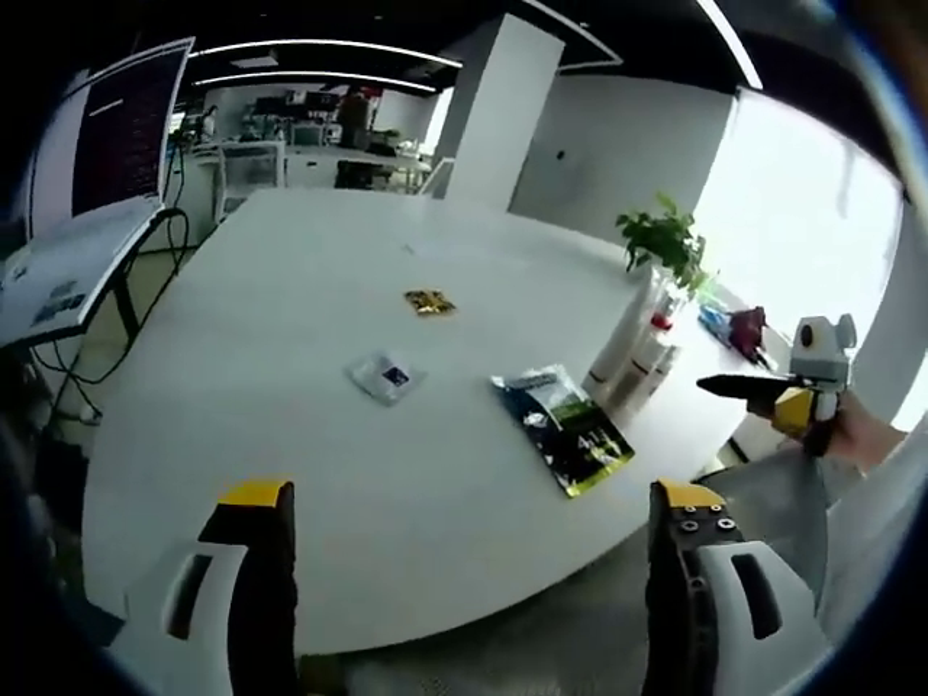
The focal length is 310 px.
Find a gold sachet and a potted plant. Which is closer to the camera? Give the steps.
Gold sachet: at (429, 302), depth ~ 44.9 cm
Potted plant: at (660, 239), depth ~ 87.6 cm
Depths: 44.9 < 87.6
Answer: gold sachet
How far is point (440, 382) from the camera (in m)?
0.325
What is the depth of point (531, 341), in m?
0.442
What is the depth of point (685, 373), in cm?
52.5
